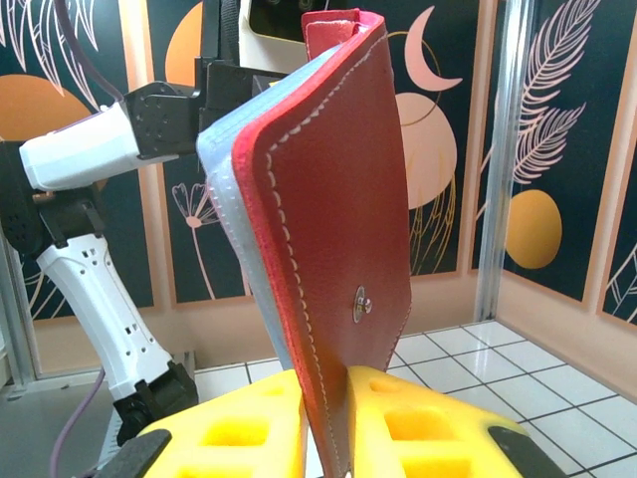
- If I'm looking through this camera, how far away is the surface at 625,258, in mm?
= 690
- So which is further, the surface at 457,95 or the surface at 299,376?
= surface at 457,95
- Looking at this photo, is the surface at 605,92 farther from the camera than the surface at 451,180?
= no
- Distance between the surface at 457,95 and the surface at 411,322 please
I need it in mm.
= 539
